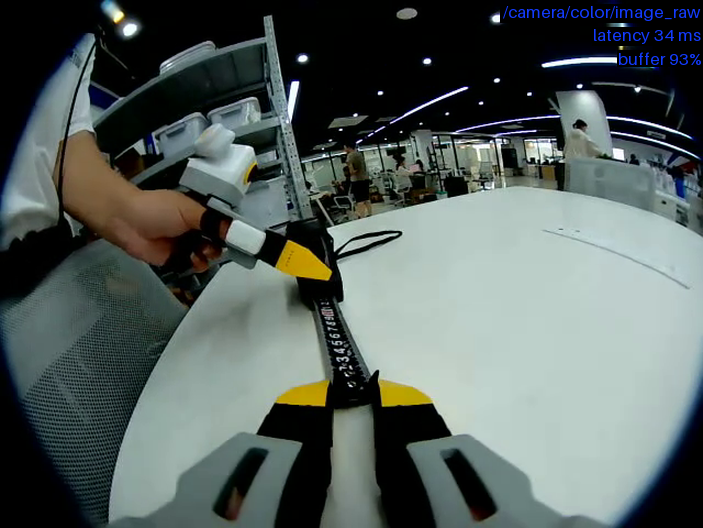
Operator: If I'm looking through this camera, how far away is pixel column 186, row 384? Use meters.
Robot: The camera is 0.147 m from pixel column 186, row 384.
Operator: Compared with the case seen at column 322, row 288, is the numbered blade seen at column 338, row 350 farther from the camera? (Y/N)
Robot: N
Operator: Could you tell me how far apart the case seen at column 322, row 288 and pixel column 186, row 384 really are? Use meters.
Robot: I'd say 0.160 m.
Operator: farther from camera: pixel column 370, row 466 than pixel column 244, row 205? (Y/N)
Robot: N
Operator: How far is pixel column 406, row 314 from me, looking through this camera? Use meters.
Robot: It's about 0.189 m away.
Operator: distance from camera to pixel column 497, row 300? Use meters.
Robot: Its depth is about 0.170 m.
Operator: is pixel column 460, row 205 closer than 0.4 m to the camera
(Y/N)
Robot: N
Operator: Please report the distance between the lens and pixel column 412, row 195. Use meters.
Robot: Approximately 4.433 m.
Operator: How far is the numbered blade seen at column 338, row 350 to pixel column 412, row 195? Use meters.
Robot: Estimated: 4.732 m.
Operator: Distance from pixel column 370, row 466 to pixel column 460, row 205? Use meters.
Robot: It's about 0.636 m.
